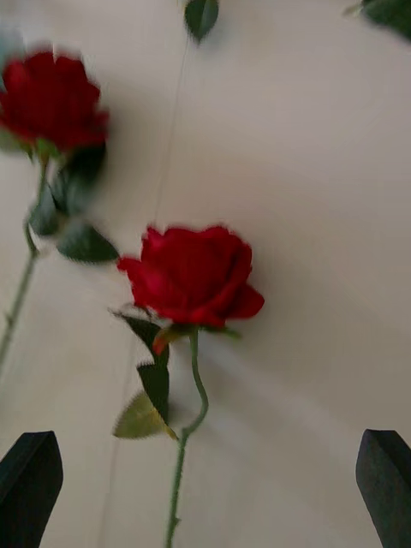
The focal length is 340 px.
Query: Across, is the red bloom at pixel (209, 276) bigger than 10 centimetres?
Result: nope
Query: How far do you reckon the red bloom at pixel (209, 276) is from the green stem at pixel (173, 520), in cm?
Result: 17.0
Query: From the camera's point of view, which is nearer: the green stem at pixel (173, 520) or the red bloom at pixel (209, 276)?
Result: red bloom
